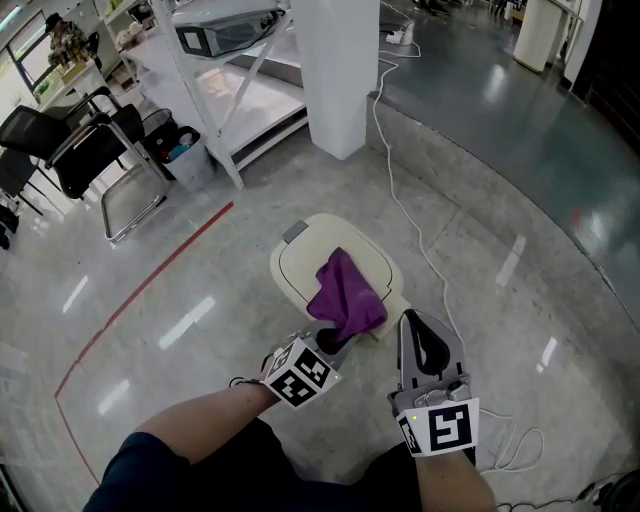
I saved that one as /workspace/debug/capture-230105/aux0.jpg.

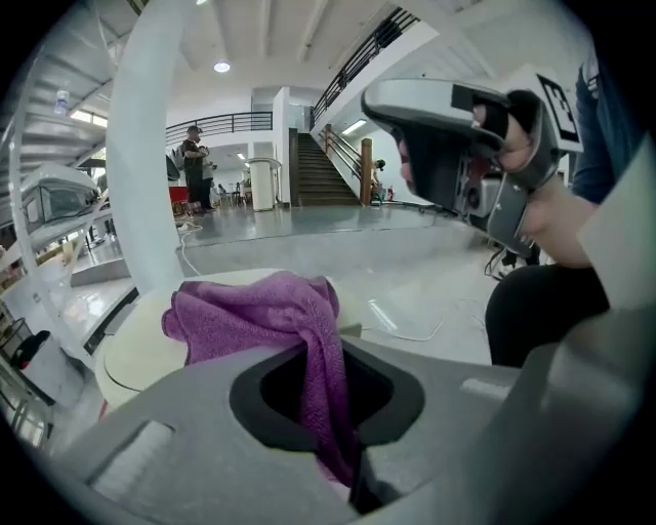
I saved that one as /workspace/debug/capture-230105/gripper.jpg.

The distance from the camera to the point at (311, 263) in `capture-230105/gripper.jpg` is 37.0 inches.
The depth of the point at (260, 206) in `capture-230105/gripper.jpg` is 82.0 inches.
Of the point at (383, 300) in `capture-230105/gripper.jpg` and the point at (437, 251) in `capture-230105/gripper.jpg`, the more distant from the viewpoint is the point at (437, 251) in `capture-230105/gripper.jpg`.
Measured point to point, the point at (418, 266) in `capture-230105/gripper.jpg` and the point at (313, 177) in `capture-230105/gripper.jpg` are 113.7 inches apart.
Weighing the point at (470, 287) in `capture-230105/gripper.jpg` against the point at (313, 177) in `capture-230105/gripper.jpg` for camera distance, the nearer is the point at (470, 287) in `capture-230105/gripper.jpg`.
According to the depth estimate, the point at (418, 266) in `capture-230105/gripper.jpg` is 43.6 inches from the camera.
